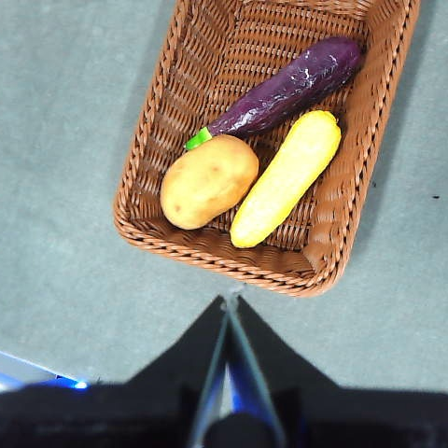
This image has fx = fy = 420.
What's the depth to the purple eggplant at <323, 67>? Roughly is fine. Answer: around 0.35 meters
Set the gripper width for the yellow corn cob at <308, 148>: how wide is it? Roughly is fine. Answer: around 0.04 meters
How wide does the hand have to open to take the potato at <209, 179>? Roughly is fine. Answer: around 0.06 meters
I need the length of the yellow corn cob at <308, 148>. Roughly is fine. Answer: around 0.13 meters
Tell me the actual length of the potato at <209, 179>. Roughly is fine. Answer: around 0.09 meters
